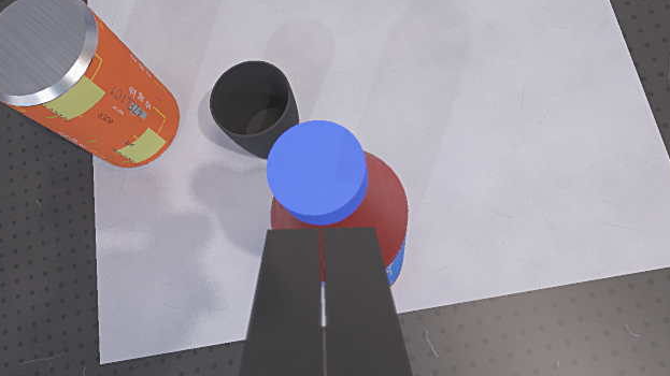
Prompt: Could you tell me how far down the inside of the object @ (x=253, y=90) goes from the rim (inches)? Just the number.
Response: 2

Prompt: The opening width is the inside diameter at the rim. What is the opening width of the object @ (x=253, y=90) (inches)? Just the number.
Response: 2

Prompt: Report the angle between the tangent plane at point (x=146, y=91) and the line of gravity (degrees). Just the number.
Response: 0

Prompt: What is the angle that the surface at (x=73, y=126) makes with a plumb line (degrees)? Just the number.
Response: 0

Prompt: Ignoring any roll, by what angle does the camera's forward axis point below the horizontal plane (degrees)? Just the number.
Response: 71

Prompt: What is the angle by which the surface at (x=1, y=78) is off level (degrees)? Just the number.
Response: 0

